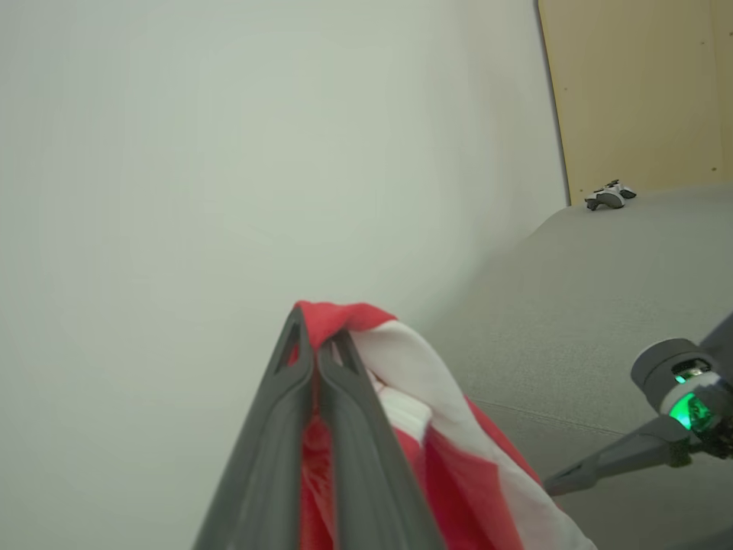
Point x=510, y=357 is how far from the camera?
~62.7cm
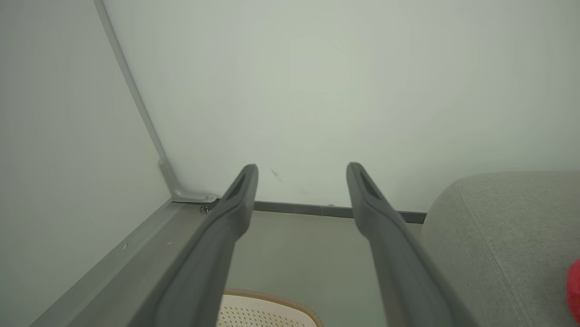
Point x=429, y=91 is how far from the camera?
~58.4cm
